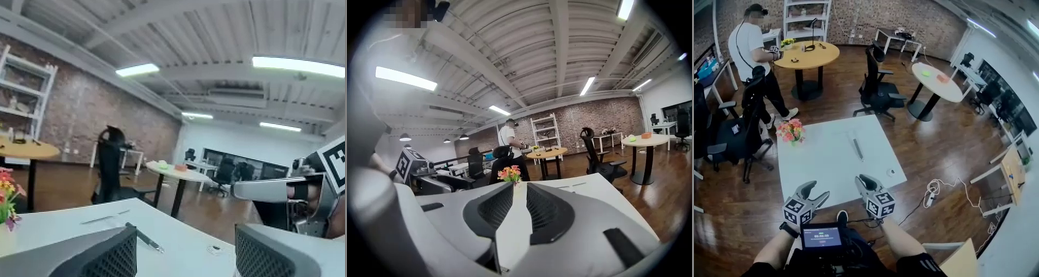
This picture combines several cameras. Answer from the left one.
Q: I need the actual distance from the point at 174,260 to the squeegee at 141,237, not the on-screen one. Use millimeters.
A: I'd say 136 mm.
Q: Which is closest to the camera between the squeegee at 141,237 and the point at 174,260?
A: The point at 174,260 is closer.
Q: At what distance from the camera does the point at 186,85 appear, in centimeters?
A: That's 456.3 cm.
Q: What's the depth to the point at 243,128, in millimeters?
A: It's roughly 5202 mm from the lens.
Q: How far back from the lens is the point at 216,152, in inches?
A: 215.4 in from the camera.
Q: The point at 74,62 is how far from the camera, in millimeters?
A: Roughly 3146 mm.
